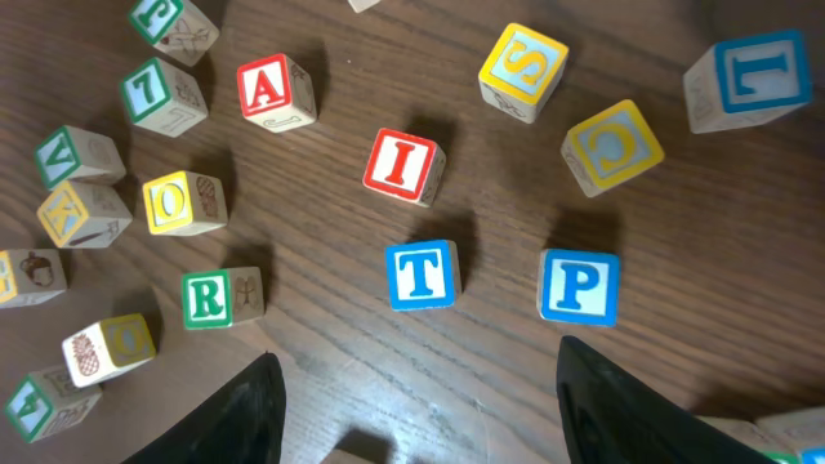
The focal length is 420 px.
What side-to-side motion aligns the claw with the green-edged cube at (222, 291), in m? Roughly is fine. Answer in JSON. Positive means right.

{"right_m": -0.10}

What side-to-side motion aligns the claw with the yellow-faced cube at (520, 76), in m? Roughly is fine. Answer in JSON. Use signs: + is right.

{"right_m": 0.05}

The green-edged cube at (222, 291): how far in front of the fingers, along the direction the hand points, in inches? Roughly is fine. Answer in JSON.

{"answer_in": 4}

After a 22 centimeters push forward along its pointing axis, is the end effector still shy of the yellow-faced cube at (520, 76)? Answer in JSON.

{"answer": false}

